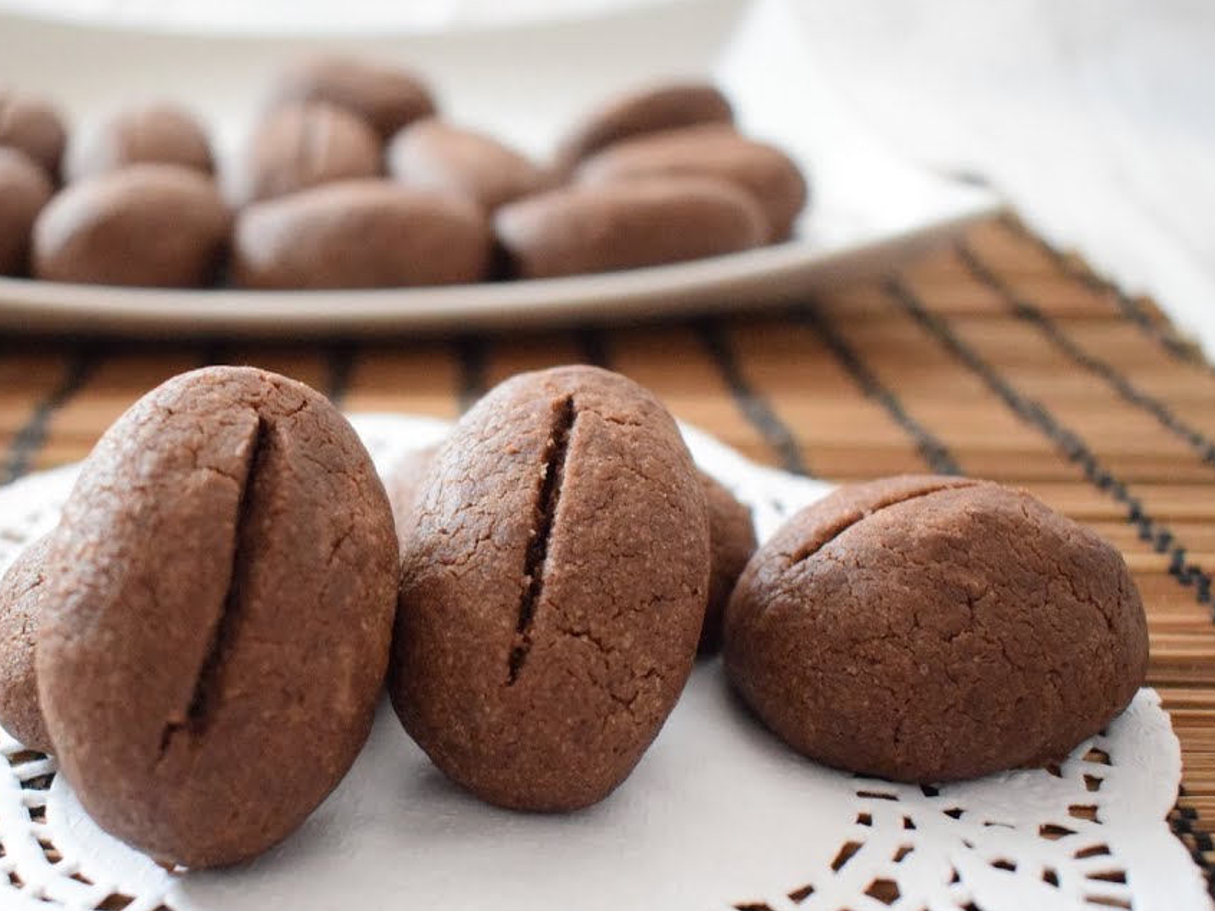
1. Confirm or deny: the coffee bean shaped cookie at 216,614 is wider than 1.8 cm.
yes
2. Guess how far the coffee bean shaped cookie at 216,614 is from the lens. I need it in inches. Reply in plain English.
Measured from the camera, the coffee bean shaped cookie at 216,614 is 7 in away.
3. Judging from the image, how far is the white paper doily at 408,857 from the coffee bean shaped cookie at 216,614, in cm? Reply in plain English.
The estimated distance from the coffee bean shaped cookie at 216,614 to the white paper doily at 408,857 is 3 cm.
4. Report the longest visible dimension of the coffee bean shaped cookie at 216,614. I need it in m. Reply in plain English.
At its longest, the coffee bean shaped cookie at 216,614 measures roughly 0.05 m.
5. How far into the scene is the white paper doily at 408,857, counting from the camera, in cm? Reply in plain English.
The range from the camera to the white paper doily at 408,857 is 19 cm.
